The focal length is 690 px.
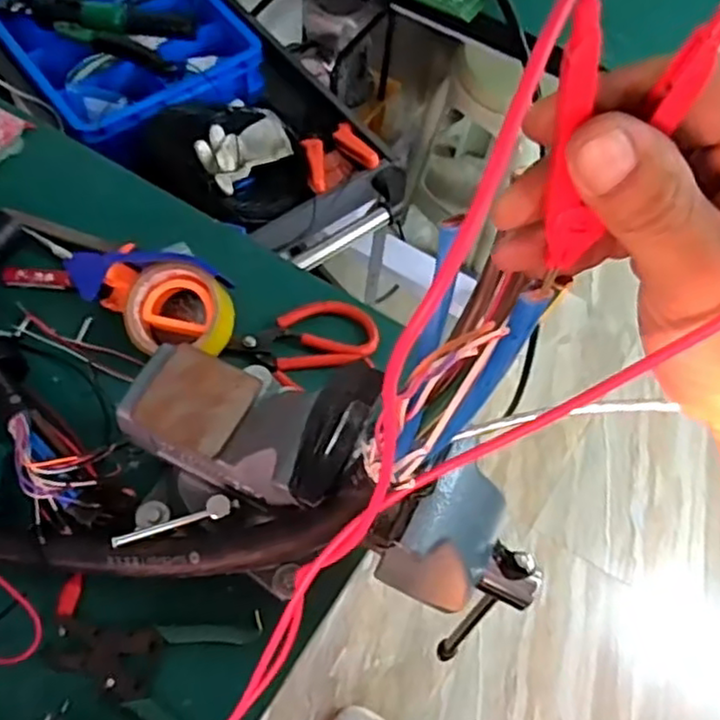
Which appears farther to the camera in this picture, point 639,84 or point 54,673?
point 54,673

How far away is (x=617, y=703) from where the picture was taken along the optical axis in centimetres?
131.1

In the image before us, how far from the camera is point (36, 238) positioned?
28.34 inches

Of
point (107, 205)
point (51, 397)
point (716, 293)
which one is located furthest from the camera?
point (107, 205)

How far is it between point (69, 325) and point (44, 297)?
0.144ft

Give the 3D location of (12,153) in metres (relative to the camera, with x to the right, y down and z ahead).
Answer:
(-0.395, -0.231, 0.789)

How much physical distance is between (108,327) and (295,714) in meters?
0.91

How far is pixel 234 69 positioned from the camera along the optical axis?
1.00 m

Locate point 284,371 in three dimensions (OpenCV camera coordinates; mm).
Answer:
(-75, 13, 670)

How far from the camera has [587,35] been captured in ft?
0.60

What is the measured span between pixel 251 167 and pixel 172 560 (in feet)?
2.07

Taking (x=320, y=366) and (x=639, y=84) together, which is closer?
(x=639, y=84)

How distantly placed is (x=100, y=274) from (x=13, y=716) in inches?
15.26

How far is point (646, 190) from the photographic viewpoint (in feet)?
0.65

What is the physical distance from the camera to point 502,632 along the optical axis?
1.36m

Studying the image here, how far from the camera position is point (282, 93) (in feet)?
3.52

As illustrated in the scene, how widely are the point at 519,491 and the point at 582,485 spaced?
5.17 inches

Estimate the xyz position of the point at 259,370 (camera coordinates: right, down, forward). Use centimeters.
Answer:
(-9.6, 1.2, 64.8)

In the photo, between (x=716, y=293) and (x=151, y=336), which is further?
(x=151, y=336)

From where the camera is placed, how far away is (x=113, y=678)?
514mm

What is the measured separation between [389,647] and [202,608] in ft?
2.82

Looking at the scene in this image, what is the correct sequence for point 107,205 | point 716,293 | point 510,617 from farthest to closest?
point 510,617 → point 107,205 → point 716,293

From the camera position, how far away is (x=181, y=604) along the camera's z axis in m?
0.55
